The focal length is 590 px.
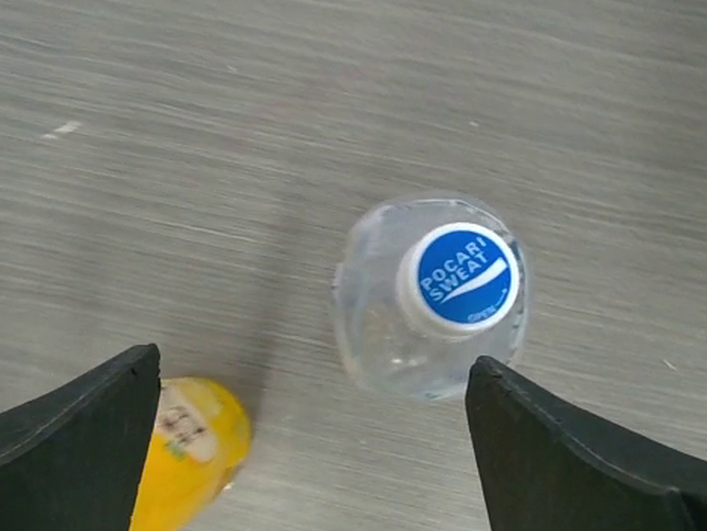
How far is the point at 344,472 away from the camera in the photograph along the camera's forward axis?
1.096ft

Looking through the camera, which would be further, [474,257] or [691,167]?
[691,167]

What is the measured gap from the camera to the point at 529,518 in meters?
0.10

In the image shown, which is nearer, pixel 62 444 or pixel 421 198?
pixel 62 444

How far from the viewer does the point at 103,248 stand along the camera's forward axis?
13.86 inches

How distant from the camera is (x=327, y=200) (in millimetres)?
361

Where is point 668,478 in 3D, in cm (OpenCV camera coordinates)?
(3.9, 2.6, 7.3)

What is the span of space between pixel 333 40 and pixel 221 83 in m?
0.08

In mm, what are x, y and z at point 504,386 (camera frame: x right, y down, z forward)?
(31, 25, 121)

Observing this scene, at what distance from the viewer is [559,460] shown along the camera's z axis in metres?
0.09

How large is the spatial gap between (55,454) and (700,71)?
0.42m

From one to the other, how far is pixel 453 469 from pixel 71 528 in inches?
10.73

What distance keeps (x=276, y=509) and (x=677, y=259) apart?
0.909ft

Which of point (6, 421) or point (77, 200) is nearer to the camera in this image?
point (6, 421)

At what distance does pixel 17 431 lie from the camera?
0.09 m

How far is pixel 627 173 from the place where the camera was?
0.37 m

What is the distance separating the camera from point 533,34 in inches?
15.06

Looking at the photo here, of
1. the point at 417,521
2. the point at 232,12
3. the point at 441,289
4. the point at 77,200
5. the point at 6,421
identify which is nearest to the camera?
the point at 6,421

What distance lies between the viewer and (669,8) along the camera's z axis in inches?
15.26

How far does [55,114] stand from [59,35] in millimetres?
53

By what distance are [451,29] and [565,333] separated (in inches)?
7.88

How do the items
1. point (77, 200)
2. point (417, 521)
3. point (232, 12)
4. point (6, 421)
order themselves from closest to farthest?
point (6, 421)
point (417, 521)
point (77, 200)
point (232, 12)

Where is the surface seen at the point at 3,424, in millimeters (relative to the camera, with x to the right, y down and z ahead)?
(-56, 26, 91)
